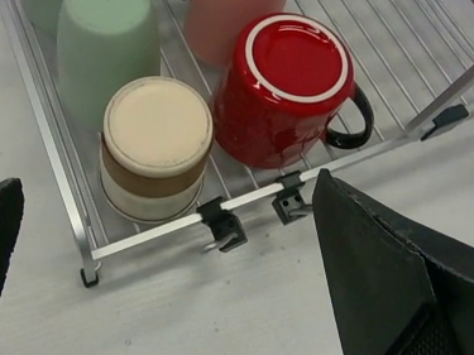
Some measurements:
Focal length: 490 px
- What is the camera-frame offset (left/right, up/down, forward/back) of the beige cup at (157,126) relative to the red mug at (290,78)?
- Left 8.2 centimetres, then down 3.1 centimetres, then back 3.1 centimetres
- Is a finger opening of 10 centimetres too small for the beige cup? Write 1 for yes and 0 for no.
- 0
